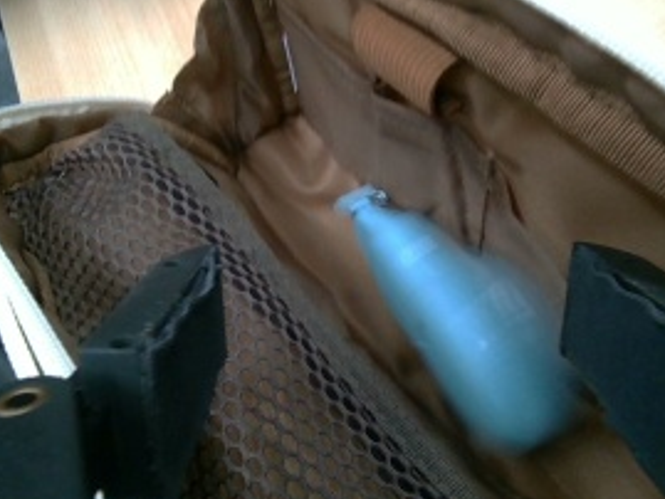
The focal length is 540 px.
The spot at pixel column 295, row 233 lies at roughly 19 centimeters from the camera.
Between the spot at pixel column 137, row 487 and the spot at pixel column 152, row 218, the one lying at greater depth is the spot at pixel column 152, row 218.
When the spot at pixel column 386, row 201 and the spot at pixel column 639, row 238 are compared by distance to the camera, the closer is the spot at pixel column 639, row 238.
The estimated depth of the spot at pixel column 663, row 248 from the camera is 8 centimeters.
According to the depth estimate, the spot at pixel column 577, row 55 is 8 centimeters from the camera.
